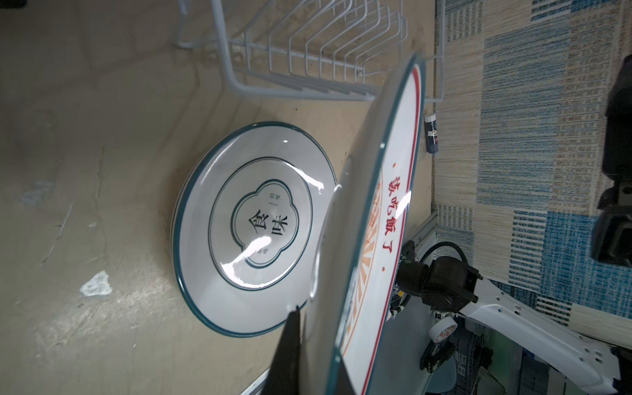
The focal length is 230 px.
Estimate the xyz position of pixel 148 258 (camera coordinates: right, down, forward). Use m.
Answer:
(-0.137, 0.046, 0.188)

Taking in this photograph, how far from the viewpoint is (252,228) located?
24.0 centimetres

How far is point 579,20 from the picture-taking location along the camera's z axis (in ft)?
1.582

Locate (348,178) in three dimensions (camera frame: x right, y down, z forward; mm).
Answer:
(10, -6, 78)

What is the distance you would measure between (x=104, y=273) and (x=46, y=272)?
2.9 centimetres

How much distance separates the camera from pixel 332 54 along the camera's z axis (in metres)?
0.324

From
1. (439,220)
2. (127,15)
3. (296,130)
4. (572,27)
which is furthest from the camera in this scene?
(439,220)

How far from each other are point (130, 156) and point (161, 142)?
2.4cm

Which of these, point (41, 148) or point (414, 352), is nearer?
point (41, 148)

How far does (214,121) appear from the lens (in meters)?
0.215

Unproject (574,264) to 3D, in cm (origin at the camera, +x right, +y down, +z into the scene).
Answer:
(61.0, 14.9, 57.4)

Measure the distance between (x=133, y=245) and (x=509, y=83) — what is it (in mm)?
785

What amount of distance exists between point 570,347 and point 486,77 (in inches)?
21.66

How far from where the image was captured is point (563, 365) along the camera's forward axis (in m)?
0.375

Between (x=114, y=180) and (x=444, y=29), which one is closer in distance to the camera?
(x=114, y=180)

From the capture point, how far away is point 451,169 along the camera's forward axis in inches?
27.67

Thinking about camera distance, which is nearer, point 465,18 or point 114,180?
point 114,180

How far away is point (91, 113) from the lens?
0.154 meters

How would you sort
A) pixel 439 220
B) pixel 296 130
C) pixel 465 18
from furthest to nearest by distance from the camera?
pixel 439 220 → pixel 465 18 → pixel 296 130

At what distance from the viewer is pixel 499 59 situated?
575mm

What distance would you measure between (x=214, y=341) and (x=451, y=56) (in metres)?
0.795

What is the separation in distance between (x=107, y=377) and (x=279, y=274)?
6.21 inches

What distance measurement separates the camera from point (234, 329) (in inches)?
8.28
